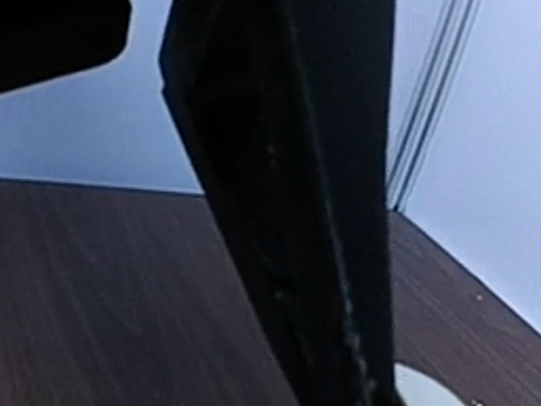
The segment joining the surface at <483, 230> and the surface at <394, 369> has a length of 30.7 inches.
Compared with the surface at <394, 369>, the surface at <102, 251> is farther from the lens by 20.0 inches.
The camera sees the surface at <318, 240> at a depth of 2.9 inches.
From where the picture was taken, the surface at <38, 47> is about 4.3 inches away.
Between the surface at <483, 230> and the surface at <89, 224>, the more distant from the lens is the surface at <483, 230>.
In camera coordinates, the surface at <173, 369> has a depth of 18.5 inches.
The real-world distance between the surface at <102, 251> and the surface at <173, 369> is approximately 6.2 inches.
